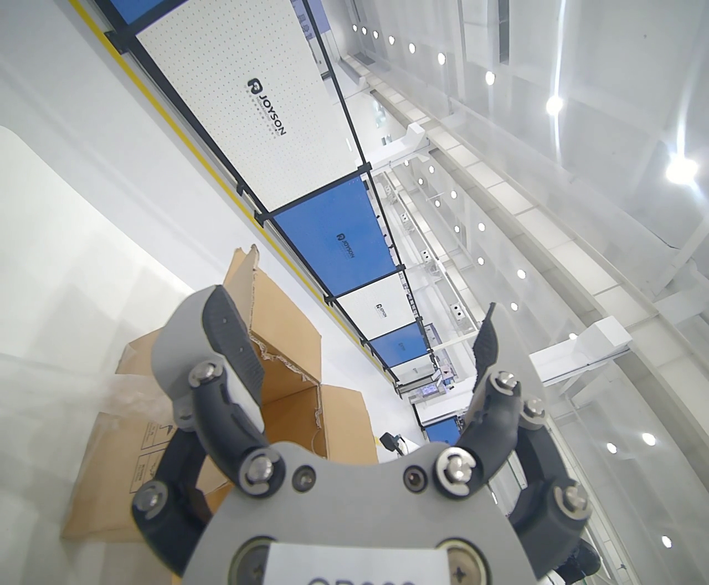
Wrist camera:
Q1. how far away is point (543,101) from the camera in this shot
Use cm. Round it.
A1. 465 cm.

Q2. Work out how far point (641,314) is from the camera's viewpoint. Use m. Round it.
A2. 4.48 m.

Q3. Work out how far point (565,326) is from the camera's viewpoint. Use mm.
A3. 5544 mm.

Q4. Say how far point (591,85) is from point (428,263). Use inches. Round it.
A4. 194 in.

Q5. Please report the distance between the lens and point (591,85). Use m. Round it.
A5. 3.72 m.

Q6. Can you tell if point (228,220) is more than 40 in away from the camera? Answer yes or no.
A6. Yes.

